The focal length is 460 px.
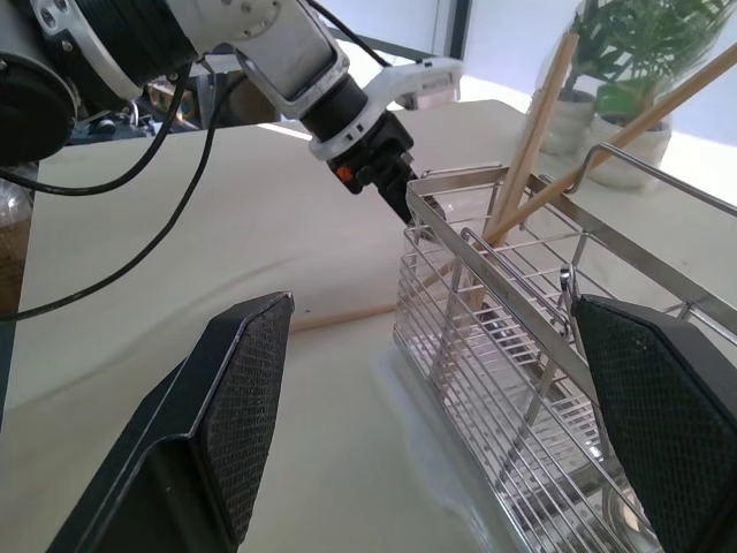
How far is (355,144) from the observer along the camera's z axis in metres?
0.325

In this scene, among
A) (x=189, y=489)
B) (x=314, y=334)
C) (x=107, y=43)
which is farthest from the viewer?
(x=314, y=334)

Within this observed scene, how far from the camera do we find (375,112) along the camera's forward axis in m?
0.315

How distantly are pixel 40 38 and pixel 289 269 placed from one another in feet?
0.855

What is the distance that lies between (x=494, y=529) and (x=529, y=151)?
0.227 meters

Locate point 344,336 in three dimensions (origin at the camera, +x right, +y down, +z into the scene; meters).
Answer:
(-0.016, 0.049, 0.379)

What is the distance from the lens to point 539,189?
0.281 meters

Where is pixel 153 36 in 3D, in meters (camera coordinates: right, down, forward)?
(-0.111, -0.128, 0.237)

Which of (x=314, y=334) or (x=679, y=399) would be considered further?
(x=314, y=334)

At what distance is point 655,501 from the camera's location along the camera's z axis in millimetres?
70

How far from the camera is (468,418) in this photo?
0.294 metres

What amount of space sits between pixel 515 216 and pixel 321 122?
144mm

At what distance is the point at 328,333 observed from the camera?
38.0 centimetres

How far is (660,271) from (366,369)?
21.0 cm

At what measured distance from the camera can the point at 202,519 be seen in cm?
6.3

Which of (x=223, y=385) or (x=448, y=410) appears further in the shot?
(x=448, y=410)

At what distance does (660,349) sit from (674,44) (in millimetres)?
642

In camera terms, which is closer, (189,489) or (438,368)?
(189,489)

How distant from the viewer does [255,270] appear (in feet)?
1.437

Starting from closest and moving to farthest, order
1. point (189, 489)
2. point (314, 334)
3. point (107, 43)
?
point (189, 489) → point (107, 43) → point (314, 334)

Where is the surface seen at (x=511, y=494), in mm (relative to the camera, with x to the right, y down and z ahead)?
(82, 120, 249)

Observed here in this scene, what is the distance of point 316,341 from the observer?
373 mm

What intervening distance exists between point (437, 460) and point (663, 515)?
0.780ft
